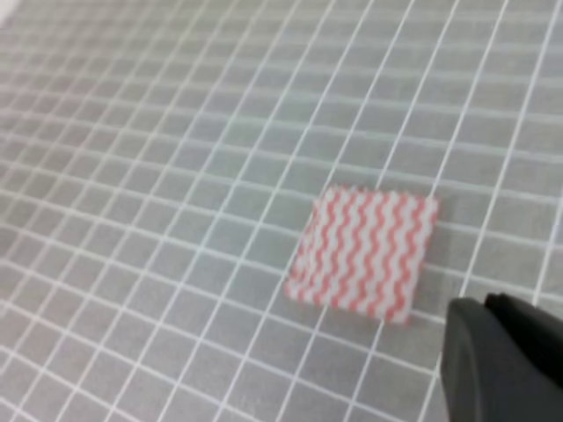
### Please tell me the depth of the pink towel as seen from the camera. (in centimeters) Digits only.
43.7

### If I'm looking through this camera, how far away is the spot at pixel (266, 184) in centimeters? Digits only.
52.3

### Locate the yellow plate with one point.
Yellow plate not visible

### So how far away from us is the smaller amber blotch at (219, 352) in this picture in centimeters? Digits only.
No smaller amber blotch visible

